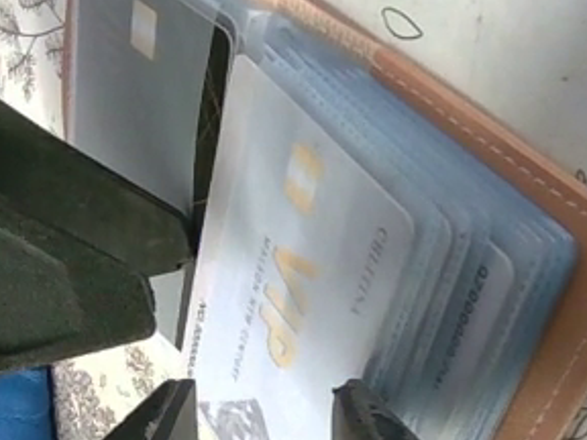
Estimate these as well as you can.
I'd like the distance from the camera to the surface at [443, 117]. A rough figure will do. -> 6 in.
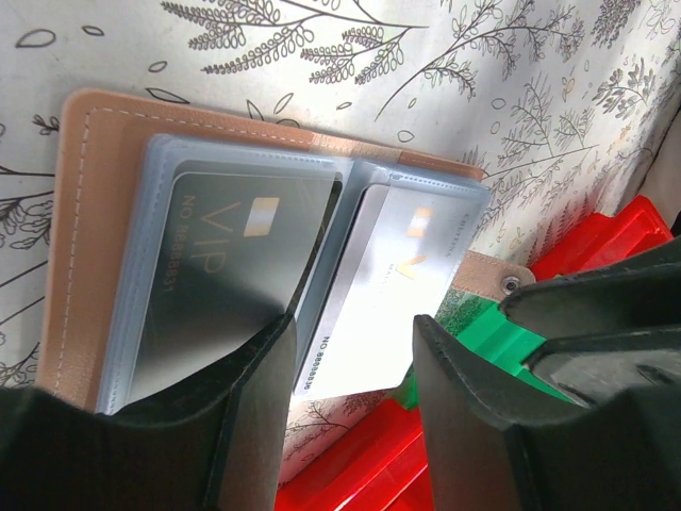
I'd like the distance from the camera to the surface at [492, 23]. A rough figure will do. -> 6 in.
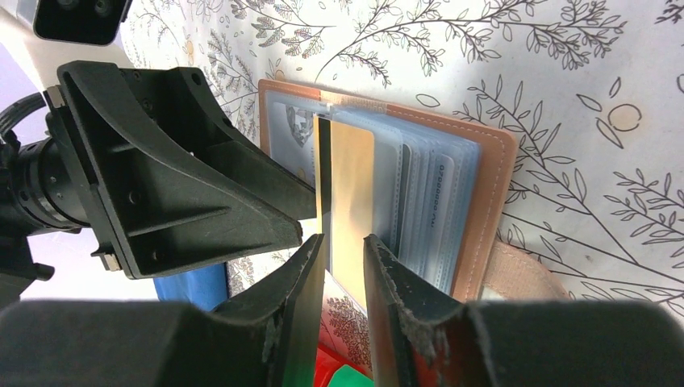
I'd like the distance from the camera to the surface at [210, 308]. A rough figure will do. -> 15 in.
